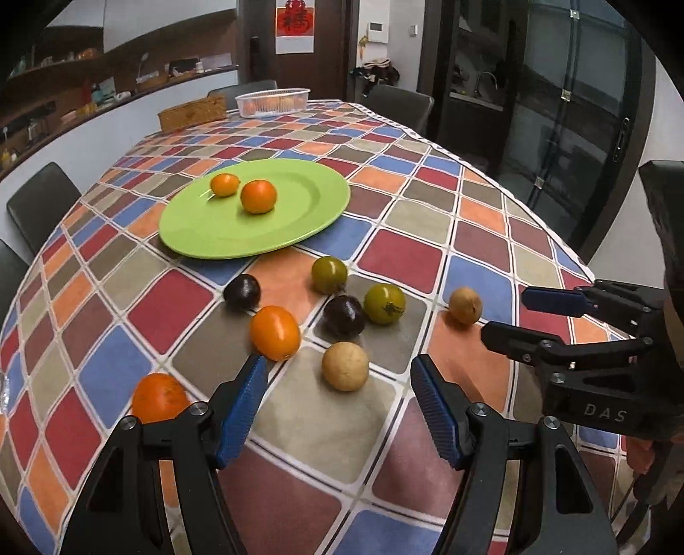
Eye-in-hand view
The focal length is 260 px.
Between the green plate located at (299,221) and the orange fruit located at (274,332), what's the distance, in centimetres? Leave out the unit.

13.5

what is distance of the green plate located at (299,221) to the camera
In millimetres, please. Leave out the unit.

248

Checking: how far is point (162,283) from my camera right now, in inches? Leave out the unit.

8.0

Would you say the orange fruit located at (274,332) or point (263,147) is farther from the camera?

point (263,147)

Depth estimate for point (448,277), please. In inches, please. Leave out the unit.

8.6

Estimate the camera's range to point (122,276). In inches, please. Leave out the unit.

8.2

